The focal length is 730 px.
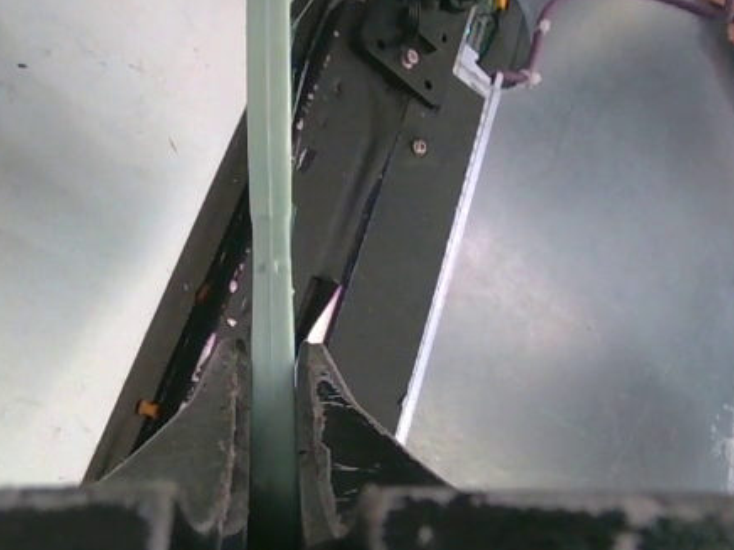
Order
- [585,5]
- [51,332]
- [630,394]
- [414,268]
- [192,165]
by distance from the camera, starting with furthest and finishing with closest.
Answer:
[585,5]
[630,394]
[414,268]
[192,165]
[51,332]

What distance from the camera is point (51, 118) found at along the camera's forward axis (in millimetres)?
301

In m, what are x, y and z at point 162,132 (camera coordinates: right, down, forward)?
(-0.098, -0.068, 0.335)

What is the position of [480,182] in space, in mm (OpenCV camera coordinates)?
(71, -59, 474)

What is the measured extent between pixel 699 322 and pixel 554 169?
202 mm

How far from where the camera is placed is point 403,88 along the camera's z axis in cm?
44.0

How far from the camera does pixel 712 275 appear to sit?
25.61 inches

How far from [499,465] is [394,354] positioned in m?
0.102

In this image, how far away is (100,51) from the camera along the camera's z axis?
0.321 meters

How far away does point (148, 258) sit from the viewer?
0.320 meters

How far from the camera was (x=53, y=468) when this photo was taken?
27.8cm

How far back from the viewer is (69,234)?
0.977ft

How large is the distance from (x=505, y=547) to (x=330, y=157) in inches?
14.66

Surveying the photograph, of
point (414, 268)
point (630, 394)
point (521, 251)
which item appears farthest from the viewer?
point (630, 394)

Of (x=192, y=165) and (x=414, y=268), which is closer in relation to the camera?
(x=192, y=165)

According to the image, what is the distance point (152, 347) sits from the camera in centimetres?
31.5

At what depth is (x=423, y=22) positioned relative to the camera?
0.453 m

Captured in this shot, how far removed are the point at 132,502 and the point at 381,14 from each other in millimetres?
433

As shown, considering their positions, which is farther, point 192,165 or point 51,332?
point 192,165

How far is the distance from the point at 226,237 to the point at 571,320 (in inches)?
10.41

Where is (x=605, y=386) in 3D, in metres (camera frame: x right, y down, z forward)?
(0.163, 0.077, 0.520)

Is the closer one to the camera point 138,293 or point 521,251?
point 138,293

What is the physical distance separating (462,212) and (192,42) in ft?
0.634
